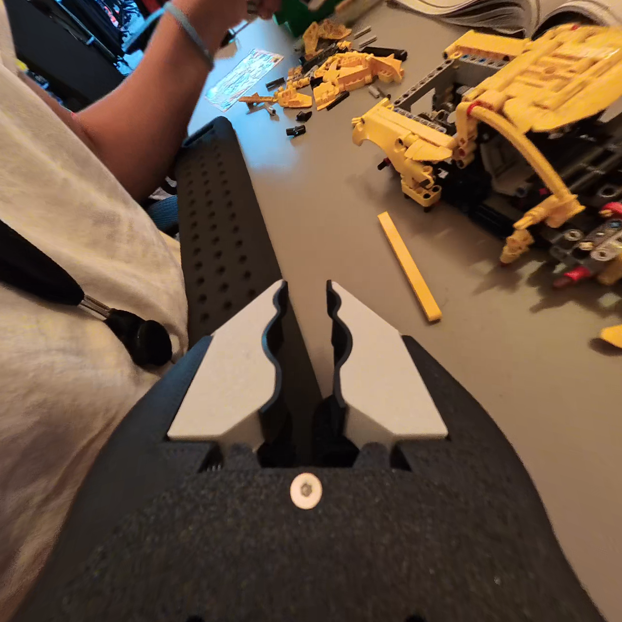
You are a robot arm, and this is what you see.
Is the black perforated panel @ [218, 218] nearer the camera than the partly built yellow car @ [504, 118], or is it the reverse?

The partly built yellow car

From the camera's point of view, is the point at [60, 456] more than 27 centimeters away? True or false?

False

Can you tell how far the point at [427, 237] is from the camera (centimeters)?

20.1 centimeters

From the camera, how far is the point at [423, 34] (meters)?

0.306 meters

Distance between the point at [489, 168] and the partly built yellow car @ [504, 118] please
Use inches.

1.3 inches

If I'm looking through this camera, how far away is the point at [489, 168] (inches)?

6.7 inches

